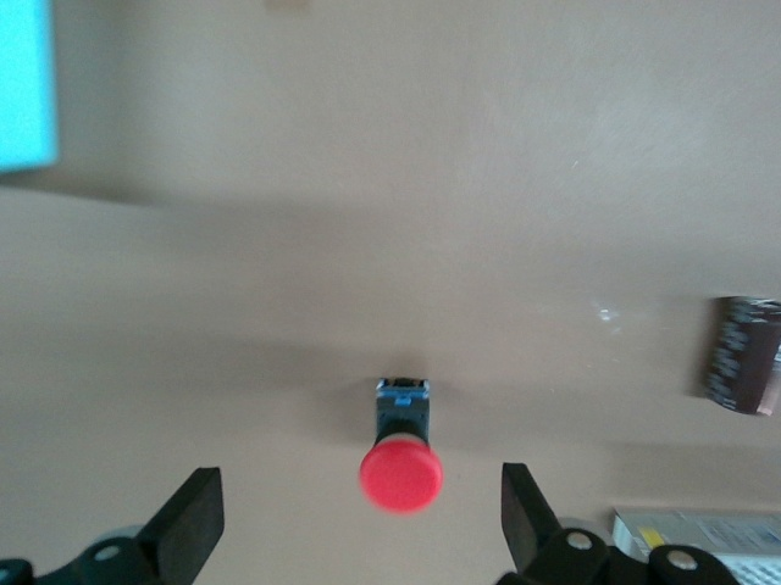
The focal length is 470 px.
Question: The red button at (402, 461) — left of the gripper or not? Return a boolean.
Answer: False

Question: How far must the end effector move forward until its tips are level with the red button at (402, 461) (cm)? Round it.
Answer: 5

